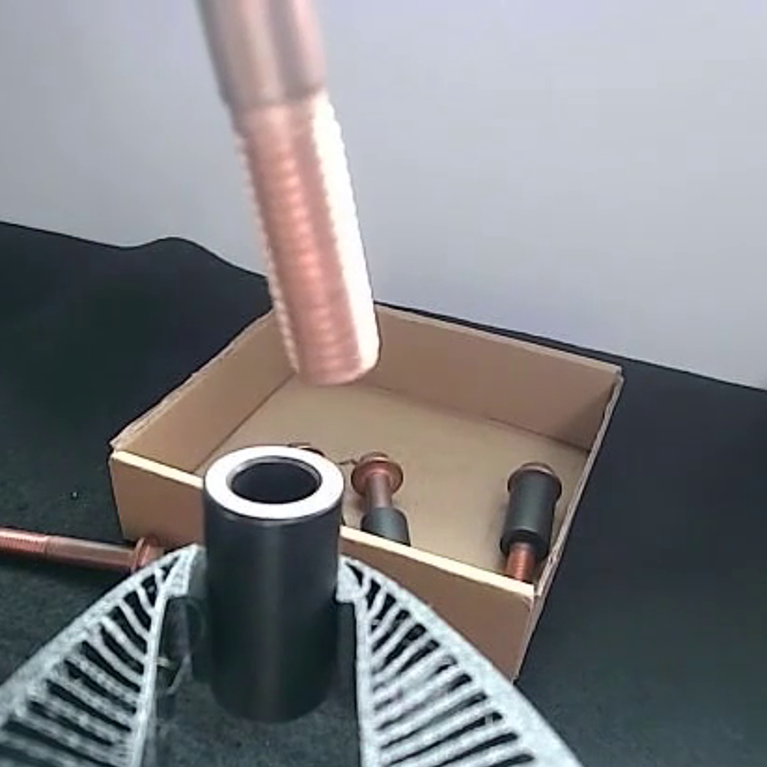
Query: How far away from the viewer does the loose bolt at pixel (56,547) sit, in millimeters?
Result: Around 306 millimeters
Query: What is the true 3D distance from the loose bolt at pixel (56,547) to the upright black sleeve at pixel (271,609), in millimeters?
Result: Around 221 millimeters
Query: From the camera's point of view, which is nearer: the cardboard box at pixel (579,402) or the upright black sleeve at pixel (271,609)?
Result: The upright black sleeve
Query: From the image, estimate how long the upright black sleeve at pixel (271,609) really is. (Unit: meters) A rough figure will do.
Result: Around 0.04 meters
